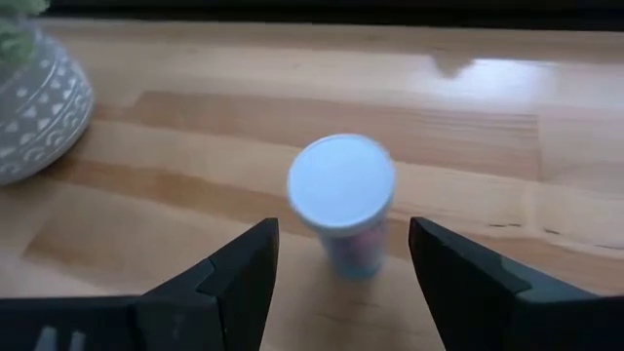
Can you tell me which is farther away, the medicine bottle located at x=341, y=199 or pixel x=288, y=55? Pixel x=288, y=55 sits farther back.
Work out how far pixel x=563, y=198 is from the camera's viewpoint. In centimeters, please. Approximately 13.0cm.
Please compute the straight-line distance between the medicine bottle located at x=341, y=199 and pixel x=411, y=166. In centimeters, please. My estimate is 8.4cm.
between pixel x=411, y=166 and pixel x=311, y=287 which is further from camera The farther one is pixel x=411, y=166.
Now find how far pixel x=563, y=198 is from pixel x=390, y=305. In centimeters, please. I get 8.5cm.
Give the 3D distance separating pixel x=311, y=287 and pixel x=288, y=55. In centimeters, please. Around 14.4cm, point to point.
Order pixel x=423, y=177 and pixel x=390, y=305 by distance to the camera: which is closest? Going with pixel x=390, y=305.
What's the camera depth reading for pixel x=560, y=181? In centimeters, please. The depth is 13.4cm.
